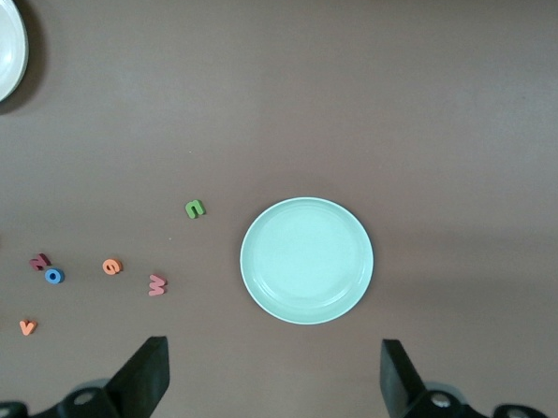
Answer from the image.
### Does reaching the smooth round mint-green plate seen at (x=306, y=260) mean moving the hand left or right?
a. right b. left
a

### For this image, determine the depth of the smooth round mint-green plate.
a. 187 mm b. 389 mm c. 270 mm d. 561 mm
d

